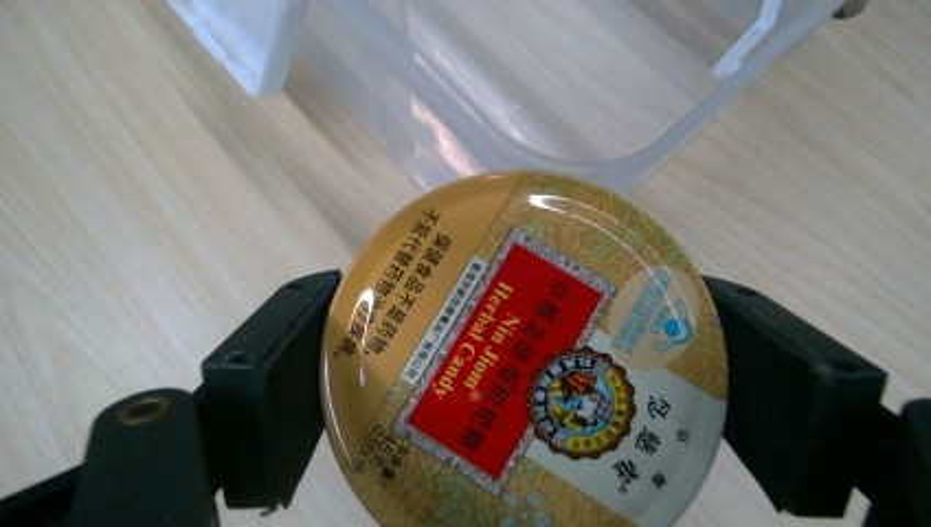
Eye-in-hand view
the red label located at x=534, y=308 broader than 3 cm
no
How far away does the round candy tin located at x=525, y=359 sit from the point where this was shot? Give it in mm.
Approximately 77 mm.
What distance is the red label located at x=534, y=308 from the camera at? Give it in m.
It's about 0.078 m away.
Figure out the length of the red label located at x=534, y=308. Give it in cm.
Around 3.3 cm long.
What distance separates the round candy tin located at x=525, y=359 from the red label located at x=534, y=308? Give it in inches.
Around 0.3 in, point to point.
